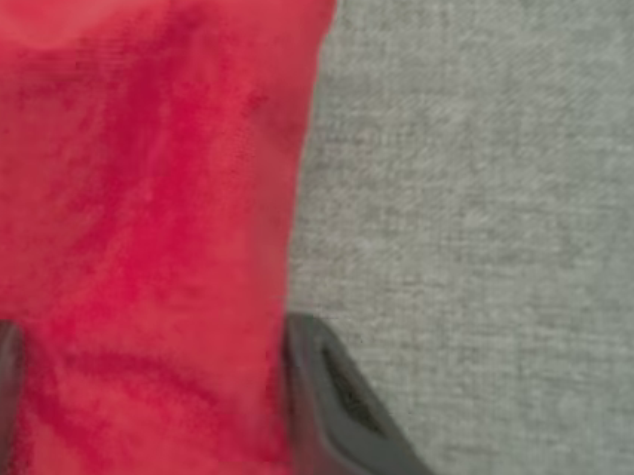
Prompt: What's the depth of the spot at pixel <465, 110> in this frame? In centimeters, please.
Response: 12.1 centimeters

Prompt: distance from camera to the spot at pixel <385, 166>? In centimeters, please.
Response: 11.6 centimeters

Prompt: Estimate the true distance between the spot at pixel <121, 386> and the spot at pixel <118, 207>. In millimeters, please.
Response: 25 millimeters

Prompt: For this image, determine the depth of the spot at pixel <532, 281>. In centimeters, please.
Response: 11.0 centimeters

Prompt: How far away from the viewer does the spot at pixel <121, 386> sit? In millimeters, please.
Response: 95 millimeters

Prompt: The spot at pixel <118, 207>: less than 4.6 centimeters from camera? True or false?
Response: false

